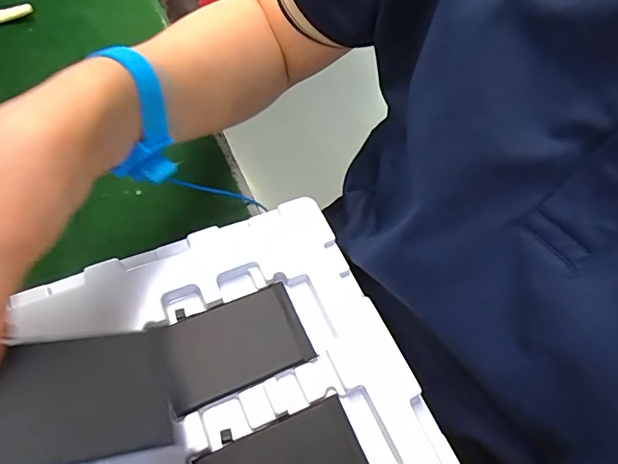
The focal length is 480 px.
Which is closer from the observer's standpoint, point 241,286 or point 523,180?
point 523,180

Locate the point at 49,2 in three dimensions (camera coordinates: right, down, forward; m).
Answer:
(-0.246, -0.217, 0.435)

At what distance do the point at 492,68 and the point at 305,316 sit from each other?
16.8cm

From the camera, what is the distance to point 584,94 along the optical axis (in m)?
0.172

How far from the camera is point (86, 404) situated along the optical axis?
0.184m

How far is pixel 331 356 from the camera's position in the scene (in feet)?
0.893

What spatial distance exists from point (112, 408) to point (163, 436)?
0.076ft

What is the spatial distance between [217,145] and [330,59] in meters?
0.113

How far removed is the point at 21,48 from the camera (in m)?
0.414

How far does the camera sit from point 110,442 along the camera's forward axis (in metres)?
0.182

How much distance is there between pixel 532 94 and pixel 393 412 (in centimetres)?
17.1

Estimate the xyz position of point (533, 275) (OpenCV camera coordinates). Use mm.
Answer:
(93, 18, 203)

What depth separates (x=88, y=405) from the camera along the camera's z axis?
0.184 m

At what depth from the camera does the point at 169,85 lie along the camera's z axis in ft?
0.842

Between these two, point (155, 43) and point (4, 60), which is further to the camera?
point (4, 60)

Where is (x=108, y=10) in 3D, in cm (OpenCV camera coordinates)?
(-19.8, -21.8, 45.5)

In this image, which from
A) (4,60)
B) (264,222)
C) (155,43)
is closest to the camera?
(155,43)

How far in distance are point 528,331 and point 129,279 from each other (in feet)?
0.686

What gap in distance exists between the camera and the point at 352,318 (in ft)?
0.930

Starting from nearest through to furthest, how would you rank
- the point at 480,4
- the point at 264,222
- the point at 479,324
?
the point at 480,4, the point at 479,324, the point at 264,222

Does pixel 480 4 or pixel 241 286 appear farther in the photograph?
pixel 241 286

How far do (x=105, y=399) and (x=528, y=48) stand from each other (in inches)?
8.24

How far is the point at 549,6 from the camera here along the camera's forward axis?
0.555 ft
